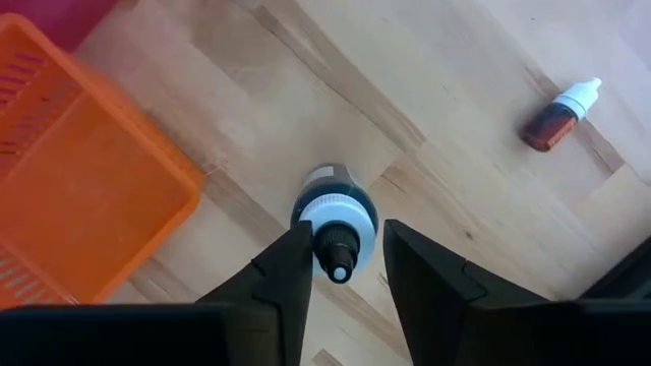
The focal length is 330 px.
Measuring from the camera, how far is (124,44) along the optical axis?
0.635ft

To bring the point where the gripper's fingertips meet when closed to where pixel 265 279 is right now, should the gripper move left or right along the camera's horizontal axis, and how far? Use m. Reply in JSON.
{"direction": "left", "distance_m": 0.022}

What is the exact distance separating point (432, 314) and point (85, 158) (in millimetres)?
218

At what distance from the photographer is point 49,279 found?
21.3 cm

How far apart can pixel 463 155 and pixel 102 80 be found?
22.1 cm

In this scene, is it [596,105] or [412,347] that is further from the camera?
[596,105]

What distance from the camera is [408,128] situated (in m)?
0.199

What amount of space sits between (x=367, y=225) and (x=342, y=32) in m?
0.129

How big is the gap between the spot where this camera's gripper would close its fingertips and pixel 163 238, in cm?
9.4

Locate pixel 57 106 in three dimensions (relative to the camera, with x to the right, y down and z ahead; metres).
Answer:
(-0.154, -0.044, 0.190)

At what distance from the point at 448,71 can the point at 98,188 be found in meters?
0.225

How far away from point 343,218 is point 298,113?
10.6 centimetres

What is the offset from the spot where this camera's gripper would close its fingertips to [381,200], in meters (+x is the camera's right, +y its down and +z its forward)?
(0.026, -0.006, 0.097)

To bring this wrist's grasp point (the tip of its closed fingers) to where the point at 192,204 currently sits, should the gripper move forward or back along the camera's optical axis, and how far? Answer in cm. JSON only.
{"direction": "forward", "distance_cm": 3.8}

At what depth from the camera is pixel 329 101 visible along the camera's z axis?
0.197m

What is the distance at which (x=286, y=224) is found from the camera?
0.687 ft

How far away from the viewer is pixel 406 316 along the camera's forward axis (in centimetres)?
8.7

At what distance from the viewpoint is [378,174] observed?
0.668 feet

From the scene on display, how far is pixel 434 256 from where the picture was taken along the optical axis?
78 mm

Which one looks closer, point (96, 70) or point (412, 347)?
point (412, 347)

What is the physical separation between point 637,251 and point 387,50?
202mm

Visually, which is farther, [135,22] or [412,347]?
[135,22]

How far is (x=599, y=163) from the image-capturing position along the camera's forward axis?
0.658ft

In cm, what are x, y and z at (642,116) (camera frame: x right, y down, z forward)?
(19.0, -3.9, 19.6)

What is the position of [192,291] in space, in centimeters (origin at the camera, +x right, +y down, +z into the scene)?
(-8.6, 7.2, 21.7)
